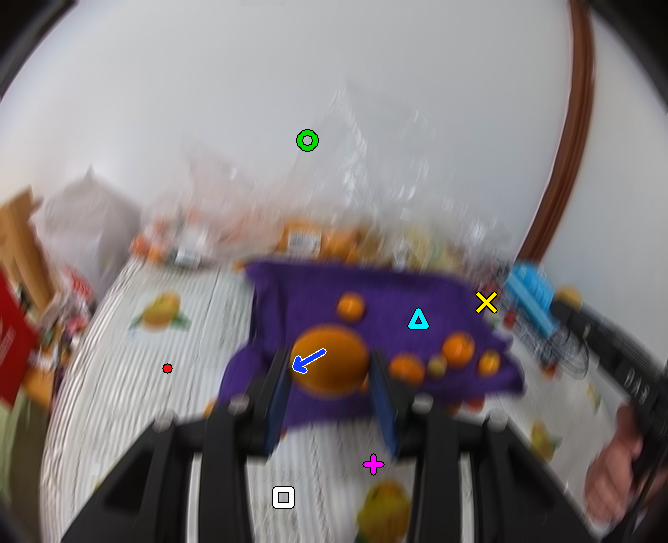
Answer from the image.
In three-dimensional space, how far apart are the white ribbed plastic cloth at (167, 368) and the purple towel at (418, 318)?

338 millimeters

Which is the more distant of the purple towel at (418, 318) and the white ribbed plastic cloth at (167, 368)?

the purple towel

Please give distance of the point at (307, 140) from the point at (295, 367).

285 millimeters

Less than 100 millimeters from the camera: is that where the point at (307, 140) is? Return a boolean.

false

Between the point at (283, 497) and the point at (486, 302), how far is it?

437 millimeters

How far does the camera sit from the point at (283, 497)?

161 millimeters

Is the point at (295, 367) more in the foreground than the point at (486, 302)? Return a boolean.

true

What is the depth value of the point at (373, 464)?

197 millimeters

